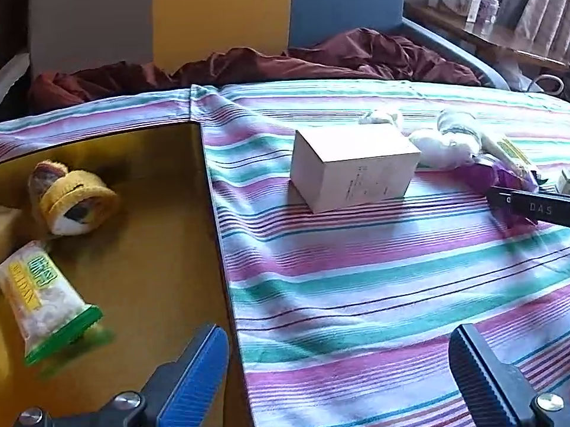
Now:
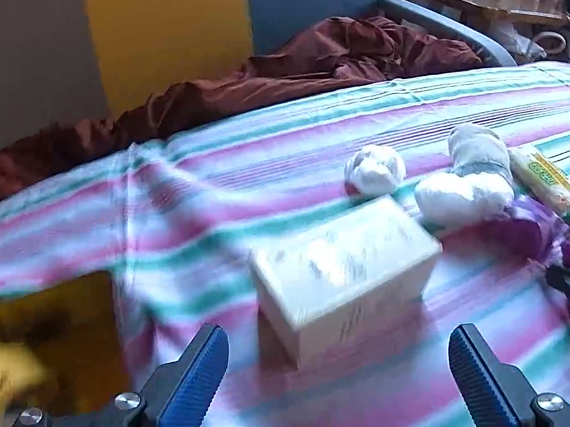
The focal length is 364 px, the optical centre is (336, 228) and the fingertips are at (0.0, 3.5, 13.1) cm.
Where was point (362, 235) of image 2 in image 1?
[370, 135]
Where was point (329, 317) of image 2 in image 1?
[344, 163]
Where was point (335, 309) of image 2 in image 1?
[348, 160]
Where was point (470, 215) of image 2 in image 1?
[445, 158]
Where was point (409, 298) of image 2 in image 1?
[395, 194]
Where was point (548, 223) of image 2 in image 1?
[502, 170]
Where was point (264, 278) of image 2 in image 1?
[302, 135]
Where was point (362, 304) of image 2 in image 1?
[364, 172]
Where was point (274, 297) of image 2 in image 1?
[308, 143]
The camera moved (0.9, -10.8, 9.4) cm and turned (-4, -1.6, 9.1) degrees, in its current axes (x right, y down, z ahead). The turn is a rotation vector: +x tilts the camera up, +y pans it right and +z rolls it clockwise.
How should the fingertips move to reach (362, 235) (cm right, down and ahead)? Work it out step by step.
Same point in image 1: (370, 135)
Lens distortion: small
Without the rotation = (370, 135) rotated by (4, 1.6, -9.1) degrees = (364, 102)
Parallax in y = 102 - 235 = -133 px
Pixels from centre = 102 - 228 = -126 px
Depth = (focal length * move down - pixels from centre * move ahead) / parallax = (364 * (-10.8) - (-126) * 9.4) / (-133) = (-3931.2 - (-1184.4)) / (-133) = -2746.8 / (-133) = 20.7 cm
Right of the camera = (x - centre x) * depth / focal length = (362 - 336) * 20.7 / 364 = 1.5 cm
Down from the camera = (y - centre y) * depth / focal length = (235 - 228) * 20.7 / 364 = 0.4 cm
From the fingertips = (right, down, depth) - fingertips = (1.5, 0.4, 20.7) - (0.0, 3.5, 13.1) = (1.5, -3.1, 7.6) cm
Is that point where the fingertips would close? no
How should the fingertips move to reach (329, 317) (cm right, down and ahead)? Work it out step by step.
Same point in image 1: (344, 163)
Lens distortion: small
Without the rotation = (344, 163) rotated by (4, 1.6, -9.1) degrees = (342, 135)
Parallax in y = 135 - 317 = -182 px
Pixels from centre = 135 - 228 = -93 px
Depth = (focal length * move down - pixels from centre * move ahead) / parallax = (364 * (-10.8) - (-93) * 9.4) / (-182) = (-3931.2 - (-874.2)) / (-182) = -3057 / (-182) = 16.8 cm
Right of the camera = (x - centre x) * depth / focal length = (329 - 336) * 16.8 / 364 = -0.3 cm
Down from the camera = (y - centre y) * depth / focal length = (317 - 228) * 16.8 / 364 = 4.1 cm
From the fingertips = (right, down, depth) - fingertips = (-0.3, 4.1, 16.8) - (0.0, 3.5, 13.1) = (-0.3, 0.6, 3.7) cm
Is that point where the fingertips would close? no
